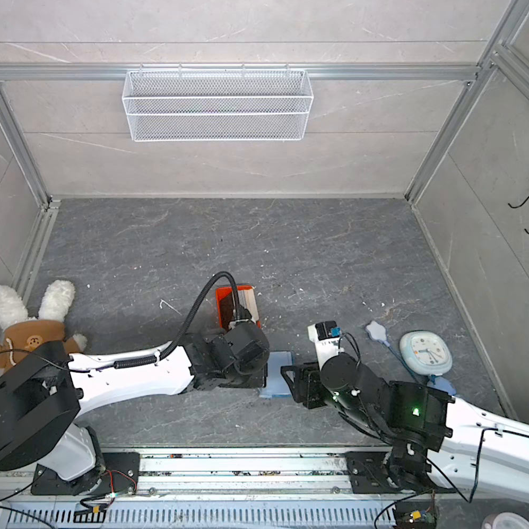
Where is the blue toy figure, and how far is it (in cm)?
(376, 331), 93.1 cm
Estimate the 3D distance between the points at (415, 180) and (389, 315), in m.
0.49
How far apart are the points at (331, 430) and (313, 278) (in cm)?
37.4
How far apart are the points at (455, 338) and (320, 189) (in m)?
0.56
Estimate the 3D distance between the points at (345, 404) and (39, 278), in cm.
82.1
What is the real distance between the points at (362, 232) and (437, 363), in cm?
41.4
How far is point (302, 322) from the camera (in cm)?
96.2
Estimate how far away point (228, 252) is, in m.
1.10
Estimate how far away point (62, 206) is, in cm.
122.4
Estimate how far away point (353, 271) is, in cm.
105.9
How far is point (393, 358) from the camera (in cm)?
90.5
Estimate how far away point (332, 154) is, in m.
1.15
